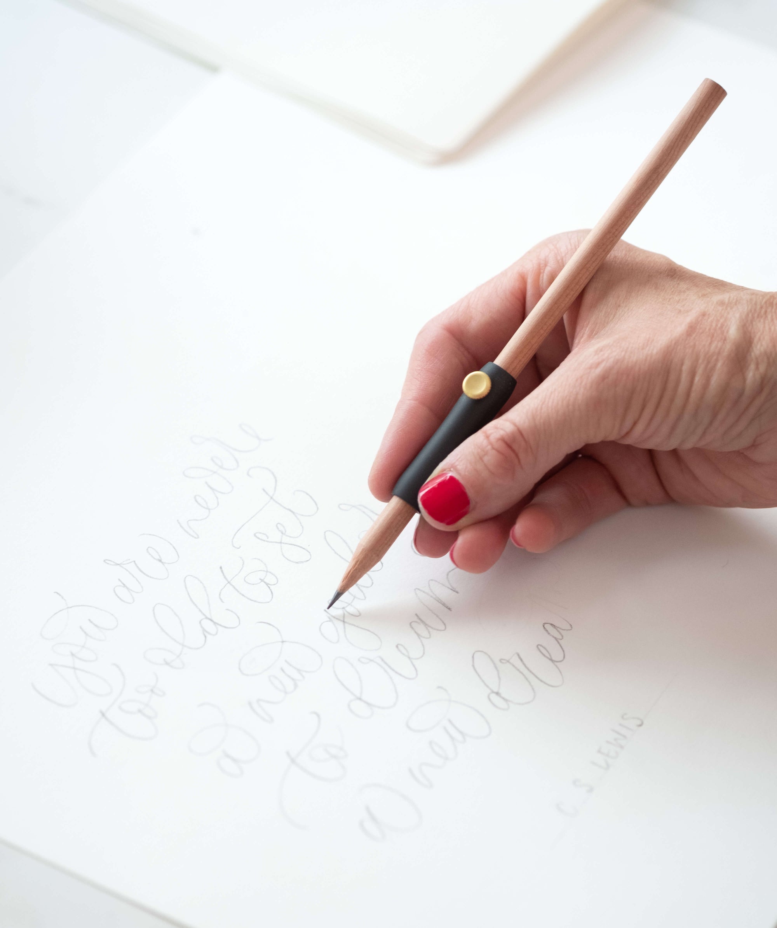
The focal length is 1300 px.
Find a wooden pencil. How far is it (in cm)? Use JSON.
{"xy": [561, 294], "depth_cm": 32.9}
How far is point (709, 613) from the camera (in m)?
0.322
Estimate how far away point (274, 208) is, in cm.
40.9
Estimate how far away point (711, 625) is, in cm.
32.0
